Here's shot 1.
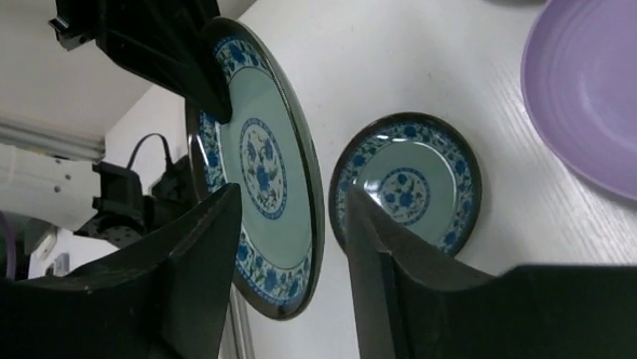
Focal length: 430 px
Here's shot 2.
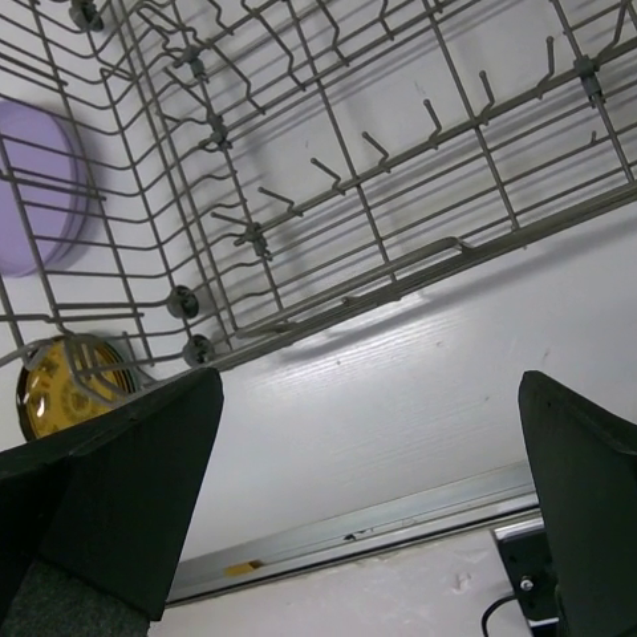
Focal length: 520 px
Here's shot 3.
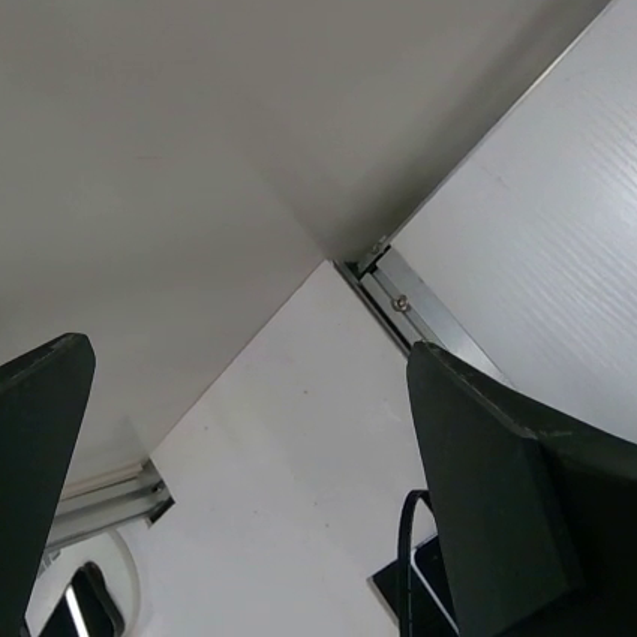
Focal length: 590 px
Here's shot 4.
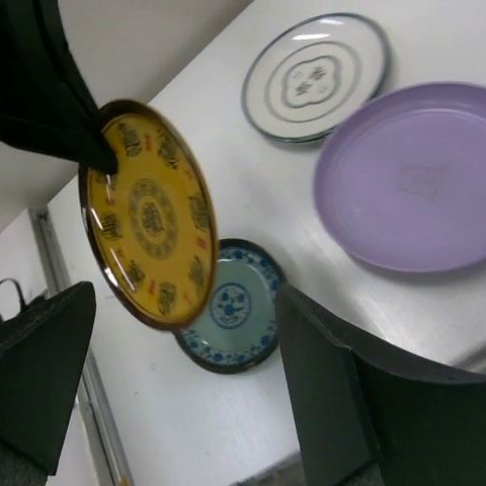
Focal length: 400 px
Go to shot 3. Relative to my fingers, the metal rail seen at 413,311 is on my right.
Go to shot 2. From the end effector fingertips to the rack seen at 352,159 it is 361 mm.
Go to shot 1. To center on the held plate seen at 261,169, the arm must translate left.
